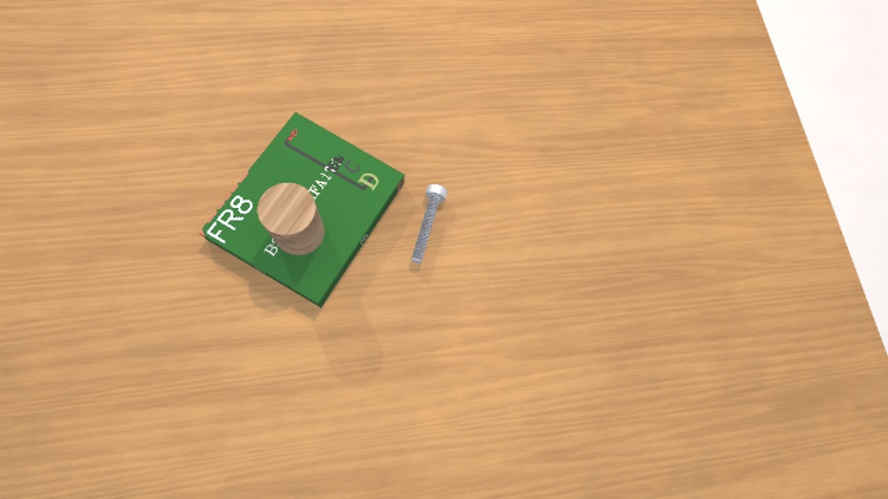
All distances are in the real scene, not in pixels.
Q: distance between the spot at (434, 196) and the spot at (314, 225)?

72 mm

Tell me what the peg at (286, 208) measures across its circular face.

25 mm

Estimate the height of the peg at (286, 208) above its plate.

33 mm

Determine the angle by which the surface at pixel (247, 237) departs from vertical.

90°

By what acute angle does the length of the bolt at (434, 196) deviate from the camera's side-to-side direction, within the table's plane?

75°

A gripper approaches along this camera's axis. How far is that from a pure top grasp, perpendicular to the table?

18°

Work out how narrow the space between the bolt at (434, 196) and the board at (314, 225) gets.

13 mm

